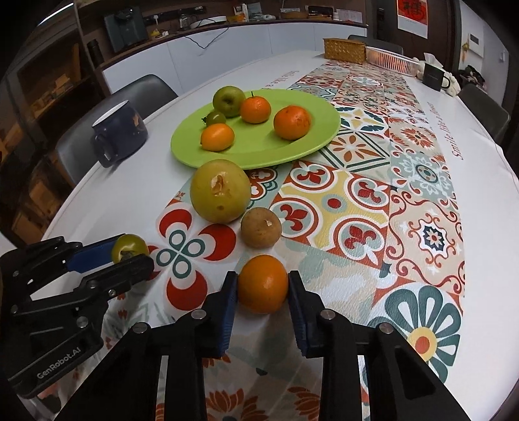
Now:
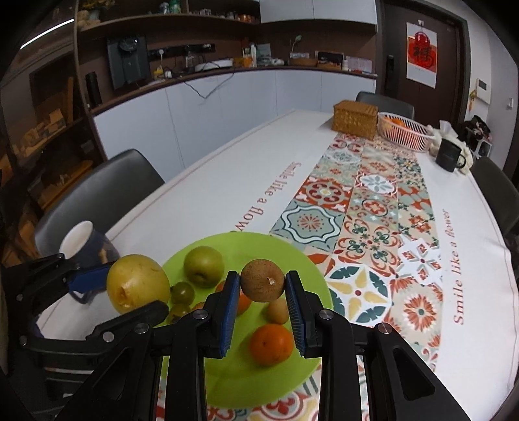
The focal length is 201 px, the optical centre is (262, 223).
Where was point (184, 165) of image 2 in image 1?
hidden
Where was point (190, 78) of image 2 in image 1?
[189, 33]
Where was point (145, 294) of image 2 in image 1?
moved
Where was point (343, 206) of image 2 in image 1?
[336, 86]
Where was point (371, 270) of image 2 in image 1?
[365, 110]
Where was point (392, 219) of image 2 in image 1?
[379, 95]
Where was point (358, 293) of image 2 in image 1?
[358, 118]
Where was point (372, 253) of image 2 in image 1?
[364, 104]
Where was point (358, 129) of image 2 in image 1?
[348, 55]
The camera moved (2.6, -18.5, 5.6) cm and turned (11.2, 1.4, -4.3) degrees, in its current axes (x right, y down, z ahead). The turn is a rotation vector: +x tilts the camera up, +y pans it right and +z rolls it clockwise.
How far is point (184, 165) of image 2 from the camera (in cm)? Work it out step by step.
Match in image 1: hidden, so can't triangulate
Depth by eye ~ 104.8 cm
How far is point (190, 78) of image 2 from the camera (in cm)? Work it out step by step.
Match in image 1: (189, 33)
Lens distortion: too large to triangulate
Depth by eye ~ 82.6 cm
